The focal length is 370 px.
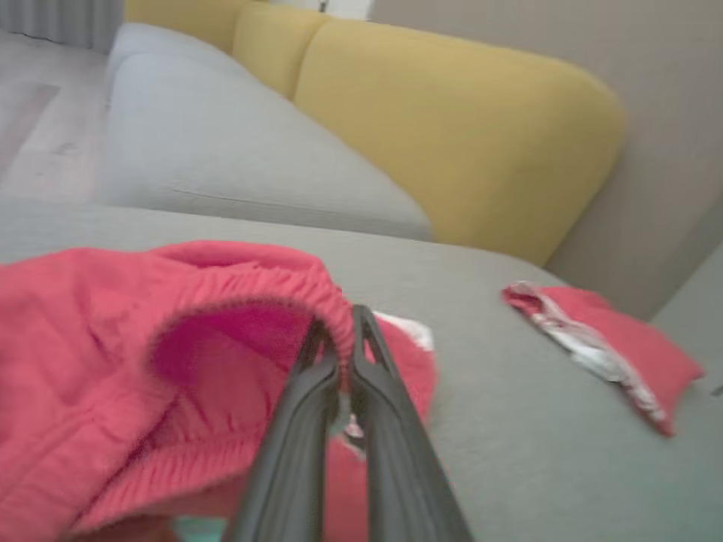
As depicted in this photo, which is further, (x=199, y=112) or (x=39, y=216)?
(x=199, y=112)

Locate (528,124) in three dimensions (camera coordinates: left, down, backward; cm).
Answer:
(-29.6, -26.0, -67.6)

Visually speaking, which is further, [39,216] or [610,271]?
[610,271]

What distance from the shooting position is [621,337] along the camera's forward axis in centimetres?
37.3

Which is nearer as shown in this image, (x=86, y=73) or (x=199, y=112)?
(x=199, y=112)

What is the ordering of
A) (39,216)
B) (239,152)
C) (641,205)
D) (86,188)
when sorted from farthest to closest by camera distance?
1. (86,188)
2. (641,205)
3. (239,152)
4. (39,216)

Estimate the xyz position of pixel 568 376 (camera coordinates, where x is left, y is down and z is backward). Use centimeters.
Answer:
(-17.4, 9.0, -31.3)

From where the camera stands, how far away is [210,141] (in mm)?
575

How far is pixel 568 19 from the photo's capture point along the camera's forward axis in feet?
2.958

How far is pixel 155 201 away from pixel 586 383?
508mm

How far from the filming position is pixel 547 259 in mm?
907

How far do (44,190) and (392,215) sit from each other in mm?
937

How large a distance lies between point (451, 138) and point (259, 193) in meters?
0.458

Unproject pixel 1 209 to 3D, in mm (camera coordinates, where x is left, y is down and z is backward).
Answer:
(252, -44, -239)

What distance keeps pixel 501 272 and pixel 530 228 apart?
0.347 metres

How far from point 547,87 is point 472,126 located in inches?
5.63

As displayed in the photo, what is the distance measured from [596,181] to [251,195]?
70.8cm

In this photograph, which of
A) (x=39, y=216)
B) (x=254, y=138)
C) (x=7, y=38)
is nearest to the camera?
(x=39, y=216)

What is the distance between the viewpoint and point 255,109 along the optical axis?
86.5 centimetres

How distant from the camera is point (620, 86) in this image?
81.2 centimetres

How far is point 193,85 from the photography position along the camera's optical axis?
865 millimetres

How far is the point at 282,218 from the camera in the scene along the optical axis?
1.762 ft

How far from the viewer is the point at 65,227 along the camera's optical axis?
0.244 meters
